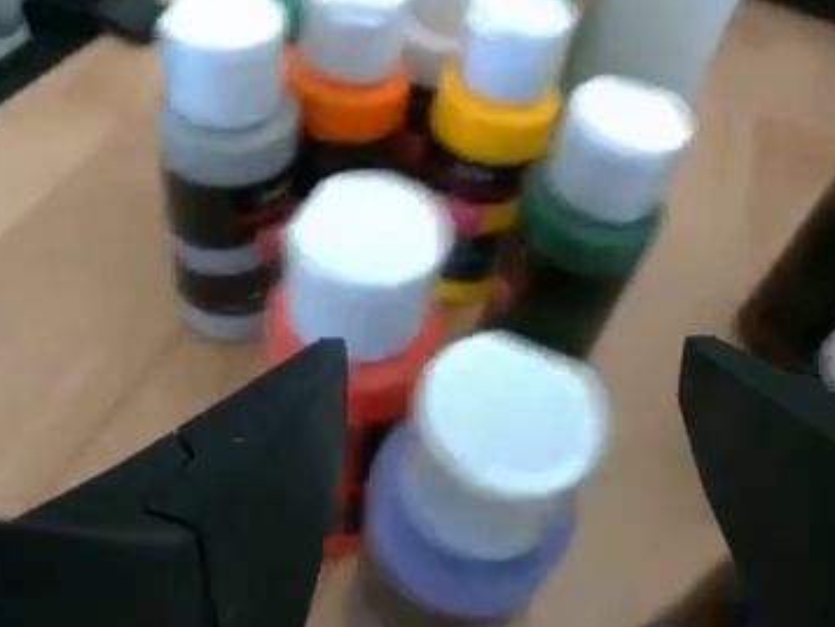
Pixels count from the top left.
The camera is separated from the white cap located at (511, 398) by 0.109m.
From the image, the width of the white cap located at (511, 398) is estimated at 0.025m.
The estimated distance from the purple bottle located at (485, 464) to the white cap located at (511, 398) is 0.010m.
